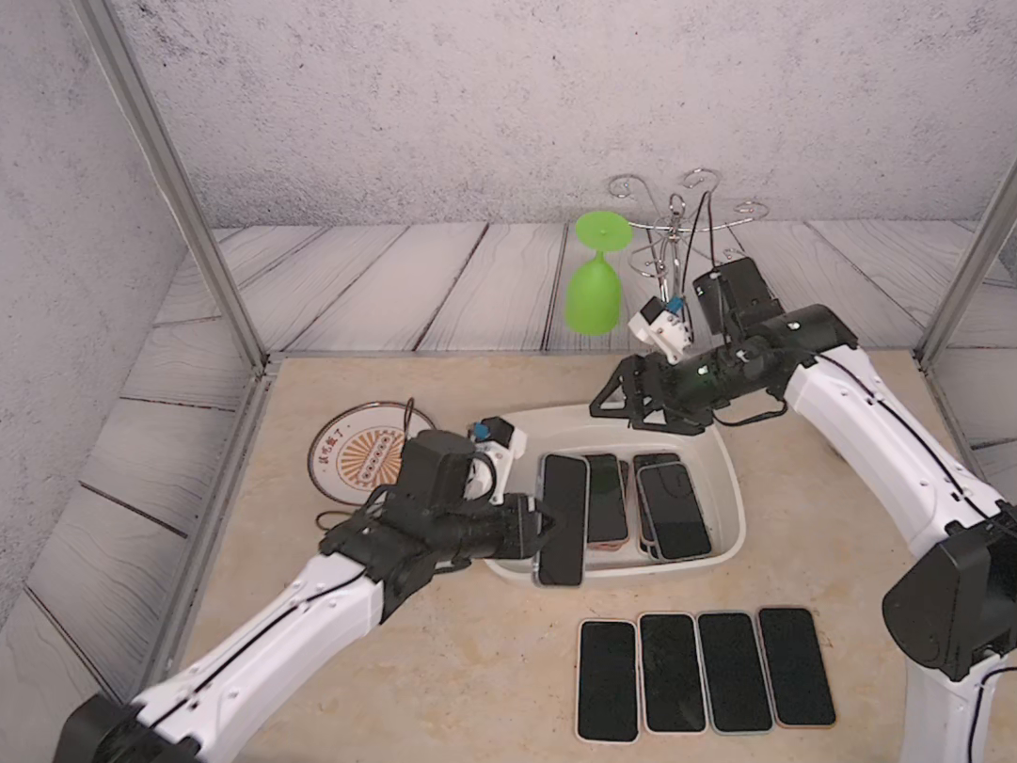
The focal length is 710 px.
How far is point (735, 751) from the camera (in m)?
0.82
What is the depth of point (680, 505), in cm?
98.9
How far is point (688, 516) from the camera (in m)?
0.98
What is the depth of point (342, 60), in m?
0.90
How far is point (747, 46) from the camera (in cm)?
89.0
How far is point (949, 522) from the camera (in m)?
0.51
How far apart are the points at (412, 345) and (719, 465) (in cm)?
58.7
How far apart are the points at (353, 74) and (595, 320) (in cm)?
44.7
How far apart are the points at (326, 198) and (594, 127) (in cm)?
40.5
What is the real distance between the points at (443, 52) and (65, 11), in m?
0.42
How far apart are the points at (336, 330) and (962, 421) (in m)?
1.08
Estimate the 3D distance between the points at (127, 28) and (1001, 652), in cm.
112.7
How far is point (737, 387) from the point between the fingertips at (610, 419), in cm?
16.5
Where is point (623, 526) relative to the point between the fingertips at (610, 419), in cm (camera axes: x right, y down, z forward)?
3.1, 15.1, 16.3
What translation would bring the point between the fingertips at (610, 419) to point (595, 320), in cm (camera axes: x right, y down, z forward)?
-0.7, -13.6, 18.3
